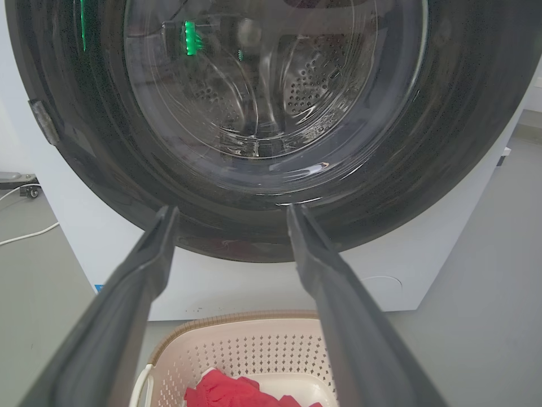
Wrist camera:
which one is more distant the spot at pixel (189, 64) or the spot at pixel (538, 291)
=> the spot at pixel (538, 291)
Is the spot at pixel (191, 383) farther from the camera than the spot at pixel (433, 81)?
=> yep
Am I right that the spot at pixel (305, 193) is closer to the camera than the spot at pixel (176, 27), or not?
=> nope
Checking: how far is the spot at pixel (6, 24) from my camera right now? In centimetres, please.
=> ~21.9 centimeters
